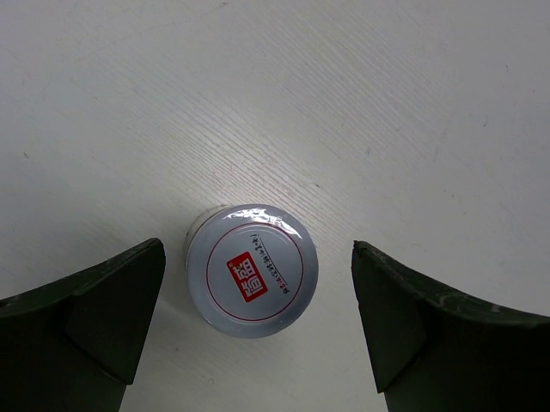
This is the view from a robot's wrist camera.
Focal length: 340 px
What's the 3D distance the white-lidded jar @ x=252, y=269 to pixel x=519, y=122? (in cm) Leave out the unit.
30.6
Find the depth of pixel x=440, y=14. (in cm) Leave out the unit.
28.7
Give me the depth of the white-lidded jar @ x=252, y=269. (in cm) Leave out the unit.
14.9
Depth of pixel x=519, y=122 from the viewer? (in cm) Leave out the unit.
30.7
